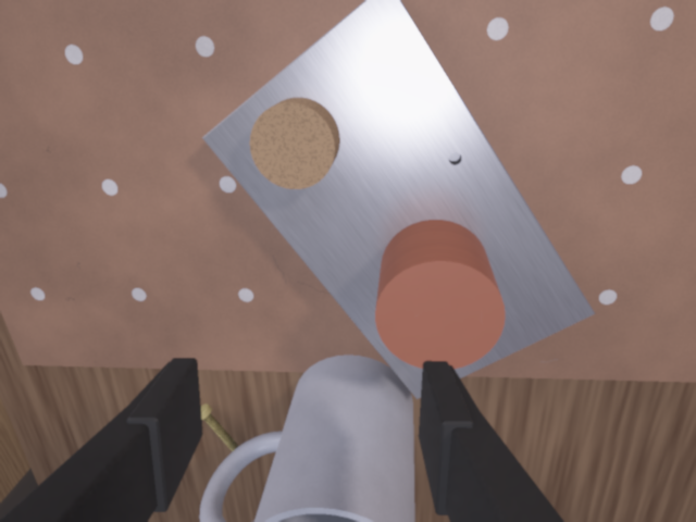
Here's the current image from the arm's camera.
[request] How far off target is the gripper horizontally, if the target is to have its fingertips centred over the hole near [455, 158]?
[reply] 69 mm
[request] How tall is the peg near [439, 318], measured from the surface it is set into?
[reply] 40 mm
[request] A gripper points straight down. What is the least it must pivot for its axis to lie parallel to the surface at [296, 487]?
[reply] 0°
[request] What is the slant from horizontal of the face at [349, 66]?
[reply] 0°
